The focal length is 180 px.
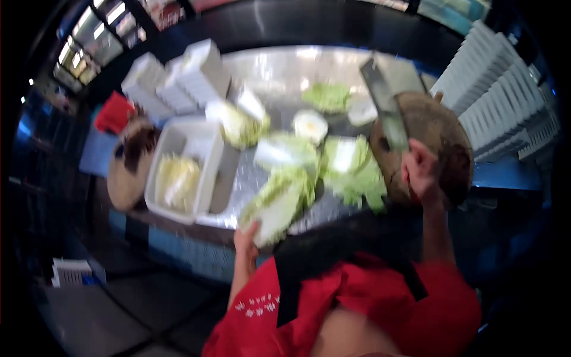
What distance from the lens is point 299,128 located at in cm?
56.8

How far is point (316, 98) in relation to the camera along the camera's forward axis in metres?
0.564

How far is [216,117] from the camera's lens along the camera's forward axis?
0.553 m

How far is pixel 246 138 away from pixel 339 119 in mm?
326

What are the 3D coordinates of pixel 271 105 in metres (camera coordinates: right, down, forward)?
(-0.054, -0.262, 0.643)

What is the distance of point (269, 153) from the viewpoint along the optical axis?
0.591m

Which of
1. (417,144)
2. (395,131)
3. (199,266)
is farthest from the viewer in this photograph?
(199,266)

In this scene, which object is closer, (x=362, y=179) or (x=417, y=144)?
(x=417, y=144)

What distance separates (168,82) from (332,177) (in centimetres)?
72.5

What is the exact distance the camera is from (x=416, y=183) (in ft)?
0.878

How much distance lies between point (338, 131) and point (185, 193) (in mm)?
551

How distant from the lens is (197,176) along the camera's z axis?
0.540 metres

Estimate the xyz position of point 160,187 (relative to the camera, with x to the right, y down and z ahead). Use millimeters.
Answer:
(-413, 36, 503)

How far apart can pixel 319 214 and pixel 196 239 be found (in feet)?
4.139

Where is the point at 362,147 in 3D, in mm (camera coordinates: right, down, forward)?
(223, -86, 498)

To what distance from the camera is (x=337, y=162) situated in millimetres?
535

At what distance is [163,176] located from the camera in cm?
50.8

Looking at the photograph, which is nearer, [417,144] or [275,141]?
[417,144]

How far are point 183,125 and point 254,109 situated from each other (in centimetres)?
38.2

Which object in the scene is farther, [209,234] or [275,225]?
[209,234]

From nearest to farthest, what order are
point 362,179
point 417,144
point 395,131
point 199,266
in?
point 417,144, point 395,131, point 362,179, point 199,266

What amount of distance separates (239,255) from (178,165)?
13.60 inches

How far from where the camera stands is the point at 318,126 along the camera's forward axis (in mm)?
565
